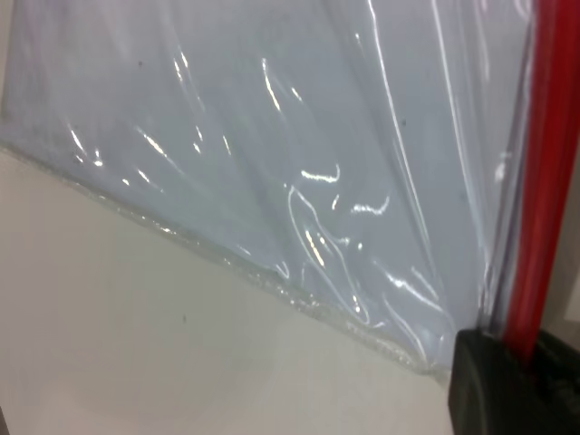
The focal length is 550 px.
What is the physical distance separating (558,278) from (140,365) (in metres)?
0.146

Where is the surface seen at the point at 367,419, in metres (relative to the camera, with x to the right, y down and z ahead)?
(0.023, 0.055, 0.154)

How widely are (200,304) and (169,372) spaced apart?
0.031 m

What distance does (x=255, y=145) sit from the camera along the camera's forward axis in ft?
0.559

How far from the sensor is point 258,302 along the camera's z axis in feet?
0.572

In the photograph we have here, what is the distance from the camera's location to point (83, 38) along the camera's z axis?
211mm

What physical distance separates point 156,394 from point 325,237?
92 millimetres

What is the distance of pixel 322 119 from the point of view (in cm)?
15.7

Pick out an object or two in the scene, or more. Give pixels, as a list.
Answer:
- red zipper (545, 181)

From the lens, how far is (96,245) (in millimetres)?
213

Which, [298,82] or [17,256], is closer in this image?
[298,82]

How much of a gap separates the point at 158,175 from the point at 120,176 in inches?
0.79

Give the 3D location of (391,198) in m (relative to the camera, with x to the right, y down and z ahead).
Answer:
(0.029, -0.007, 0.149)

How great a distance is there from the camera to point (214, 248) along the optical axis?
0.183m

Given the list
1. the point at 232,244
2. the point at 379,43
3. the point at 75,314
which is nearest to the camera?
the point at 379,43

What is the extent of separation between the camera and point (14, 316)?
25.1 centimetres

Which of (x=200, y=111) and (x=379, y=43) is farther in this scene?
(x=200, y=111)

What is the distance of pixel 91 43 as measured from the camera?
209mm
